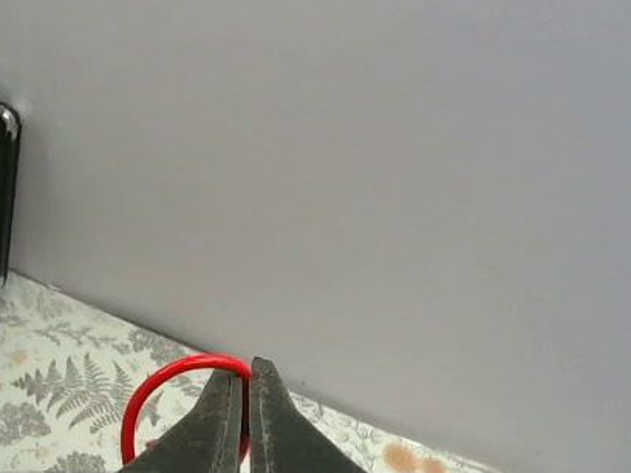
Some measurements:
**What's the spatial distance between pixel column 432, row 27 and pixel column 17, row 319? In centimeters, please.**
52.2 cm.

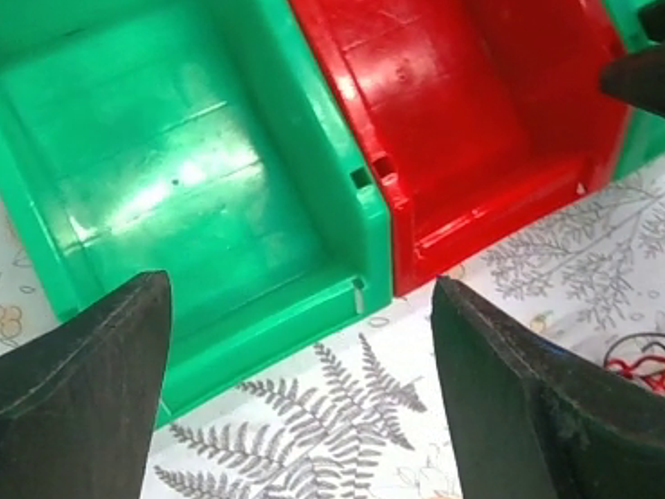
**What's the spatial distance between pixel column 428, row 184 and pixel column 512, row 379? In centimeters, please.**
25.6 cm.

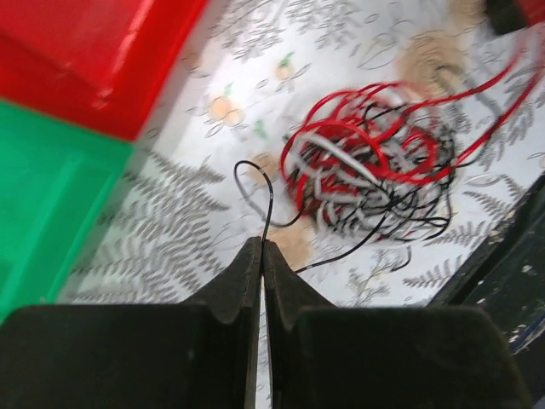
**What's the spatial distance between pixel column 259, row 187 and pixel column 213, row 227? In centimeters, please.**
3.9 cm.

